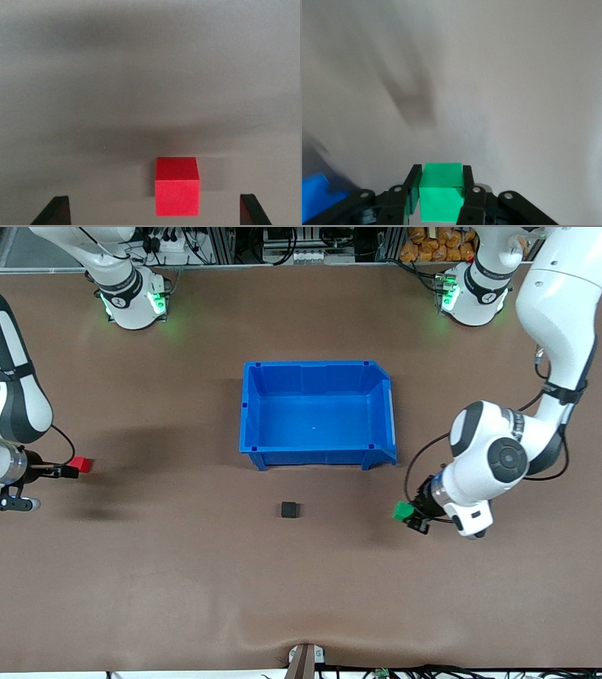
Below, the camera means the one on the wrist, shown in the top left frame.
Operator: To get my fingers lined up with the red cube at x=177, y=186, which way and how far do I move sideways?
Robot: Right: 1.4cm
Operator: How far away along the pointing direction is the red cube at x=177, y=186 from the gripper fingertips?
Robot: Approx. 6.3cm
